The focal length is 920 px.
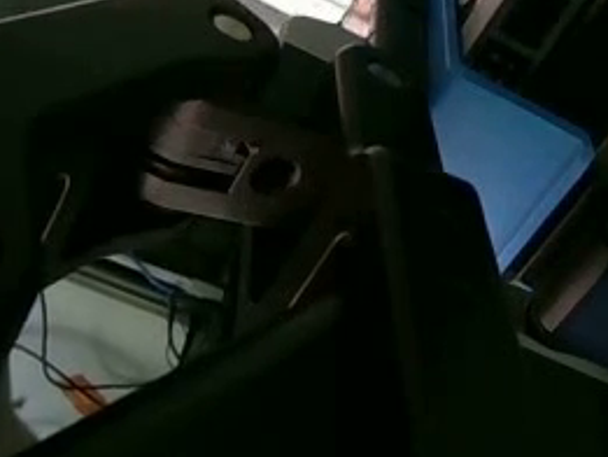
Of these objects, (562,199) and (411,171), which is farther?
(562,199)

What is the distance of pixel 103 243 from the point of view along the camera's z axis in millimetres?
104

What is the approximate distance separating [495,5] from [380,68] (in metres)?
0.020

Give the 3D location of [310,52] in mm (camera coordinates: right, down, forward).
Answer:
(1, -23, 118)

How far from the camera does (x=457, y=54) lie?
0.126 m

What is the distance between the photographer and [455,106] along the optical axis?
4.86 inches

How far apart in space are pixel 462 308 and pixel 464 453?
0.051ft

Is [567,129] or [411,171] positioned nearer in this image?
[411,171]

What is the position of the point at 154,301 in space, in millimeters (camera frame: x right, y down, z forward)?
(-211, 102, 1381)

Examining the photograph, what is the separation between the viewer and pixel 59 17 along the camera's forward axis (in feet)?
0.319

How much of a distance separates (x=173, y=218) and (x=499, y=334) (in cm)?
4.5

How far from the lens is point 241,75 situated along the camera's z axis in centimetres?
10.5

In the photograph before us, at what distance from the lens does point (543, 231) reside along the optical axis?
0.134 metres

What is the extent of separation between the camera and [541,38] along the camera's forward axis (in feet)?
0.397

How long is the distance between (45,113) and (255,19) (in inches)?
1.32

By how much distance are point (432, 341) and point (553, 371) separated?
0.73 inches

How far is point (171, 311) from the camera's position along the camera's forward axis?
1.360 metres

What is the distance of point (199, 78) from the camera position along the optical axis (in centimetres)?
10.1

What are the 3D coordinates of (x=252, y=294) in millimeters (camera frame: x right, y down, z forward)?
(-6, 8, 112)
